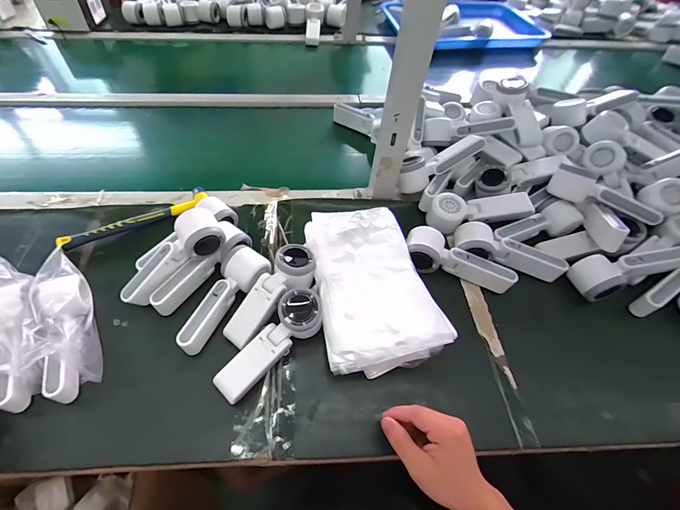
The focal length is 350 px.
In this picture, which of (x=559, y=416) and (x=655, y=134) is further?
(x=655, y=134)

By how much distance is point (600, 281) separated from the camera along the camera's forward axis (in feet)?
1.850

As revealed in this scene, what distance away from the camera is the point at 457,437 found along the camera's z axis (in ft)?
1.278

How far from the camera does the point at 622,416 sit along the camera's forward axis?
494mm

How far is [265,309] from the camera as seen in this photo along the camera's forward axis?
0.475 metres

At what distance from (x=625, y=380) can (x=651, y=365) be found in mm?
51

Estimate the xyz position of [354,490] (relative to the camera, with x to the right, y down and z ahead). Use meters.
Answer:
(0.023, 0.420, 0.654)

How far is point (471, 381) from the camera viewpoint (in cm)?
50.2

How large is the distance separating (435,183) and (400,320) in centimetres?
28.6

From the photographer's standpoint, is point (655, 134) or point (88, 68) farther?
point (88, 68)

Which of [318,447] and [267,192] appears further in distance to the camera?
[267,192]

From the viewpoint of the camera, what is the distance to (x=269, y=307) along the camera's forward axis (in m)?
0.475

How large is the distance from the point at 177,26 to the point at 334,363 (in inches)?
44.86

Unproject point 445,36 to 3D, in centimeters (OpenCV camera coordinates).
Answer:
(33.1, -69.7, 112.6)

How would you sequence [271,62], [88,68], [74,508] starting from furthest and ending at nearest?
1. [271,62]
2. [88,68]
3. [74,508]

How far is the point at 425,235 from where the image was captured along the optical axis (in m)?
0.564

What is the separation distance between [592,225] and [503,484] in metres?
0.459

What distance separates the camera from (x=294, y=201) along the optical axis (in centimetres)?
63.1

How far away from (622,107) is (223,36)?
3.372 feet

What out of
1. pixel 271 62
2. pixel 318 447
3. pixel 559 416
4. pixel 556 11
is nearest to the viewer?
pixel 318 447

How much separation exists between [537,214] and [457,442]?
1.364 feet

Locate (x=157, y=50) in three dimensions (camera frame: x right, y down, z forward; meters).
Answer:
(-0.910, -1.017, 1.656)

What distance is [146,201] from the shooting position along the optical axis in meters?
0.621
